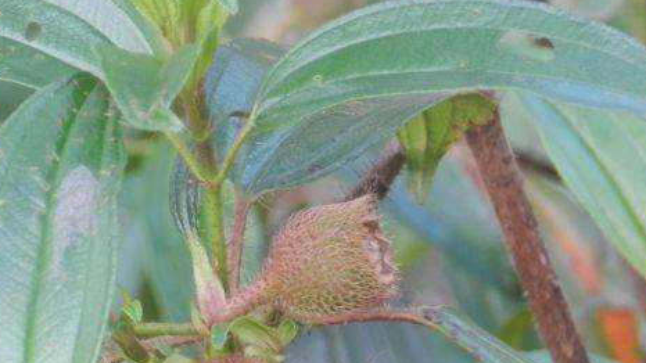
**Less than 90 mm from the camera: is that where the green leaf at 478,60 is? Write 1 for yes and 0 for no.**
0

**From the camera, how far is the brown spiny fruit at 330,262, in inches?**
I'd say 8.7 in.

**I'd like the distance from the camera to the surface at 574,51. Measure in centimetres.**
That's 21.0 cm.

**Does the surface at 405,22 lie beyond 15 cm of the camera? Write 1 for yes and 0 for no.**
1

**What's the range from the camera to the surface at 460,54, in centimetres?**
About 21.2 cm from the camera.

